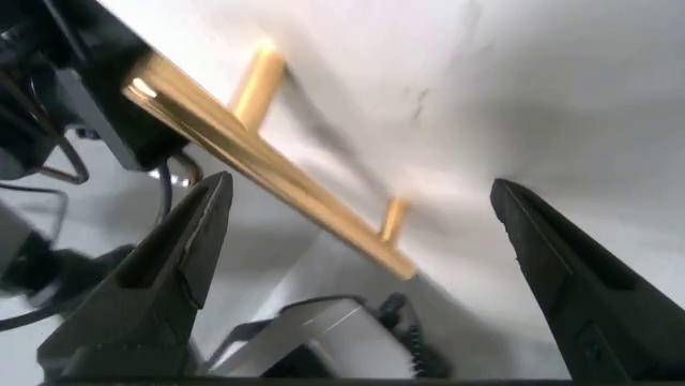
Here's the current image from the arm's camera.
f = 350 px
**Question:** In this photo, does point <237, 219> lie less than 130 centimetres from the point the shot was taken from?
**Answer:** Yes.

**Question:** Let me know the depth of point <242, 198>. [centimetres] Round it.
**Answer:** Roughly 77 centimetres.

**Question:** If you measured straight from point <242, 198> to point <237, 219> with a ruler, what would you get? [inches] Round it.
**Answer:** It comes to 2 inches.

